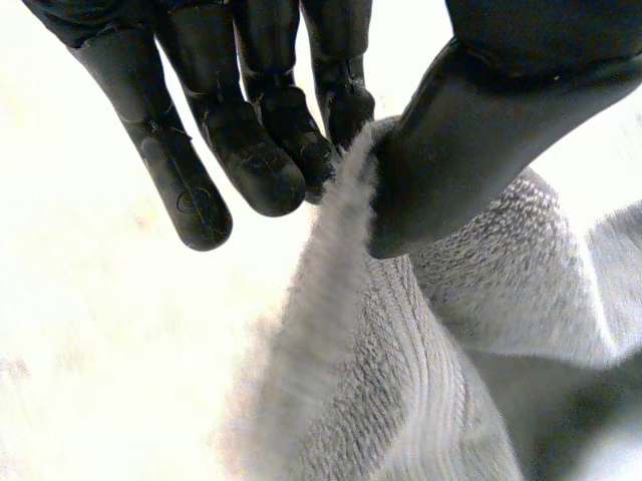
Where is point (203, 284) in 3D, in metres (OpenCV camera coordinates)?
(-0.162, 0.055, 0.536)

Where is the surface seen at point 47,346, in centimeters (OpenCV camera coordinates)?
(-33.6, 12.6, 47.7)

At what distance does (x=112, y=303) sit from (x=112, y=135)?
0.720 feet

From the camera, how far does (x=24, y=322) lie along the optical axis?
47.2 centimetres

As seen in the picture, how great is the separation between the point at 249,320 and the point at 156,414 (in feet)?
0.55

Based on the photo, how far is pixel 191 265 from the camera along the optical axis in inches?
20.96

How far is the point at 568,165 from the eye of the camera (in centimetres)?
73.5

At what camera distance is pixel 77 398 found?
483mm

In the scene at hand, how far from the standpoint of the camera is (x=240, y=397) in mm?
540

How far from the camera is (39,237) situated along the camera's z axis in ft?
1.58

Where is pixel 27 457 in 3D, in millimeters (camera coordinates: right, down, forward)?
(-350, 254, 465)

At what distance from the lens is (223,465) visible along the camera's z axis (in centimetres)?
52.7

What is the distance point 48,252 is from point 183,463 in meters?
0.32

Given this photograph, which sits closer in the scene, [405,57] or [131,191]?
[131,191]

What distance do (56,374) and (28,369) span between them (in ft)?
0.10

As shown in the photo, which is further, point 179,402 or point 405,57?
point 405,57

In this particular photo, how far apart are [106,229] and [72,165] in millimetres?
92

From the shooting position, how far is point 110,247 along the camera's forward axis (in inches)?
19.89

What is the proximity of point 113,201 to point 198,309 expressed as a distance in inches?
7.01

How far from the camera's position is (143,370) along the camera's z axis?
507 mm
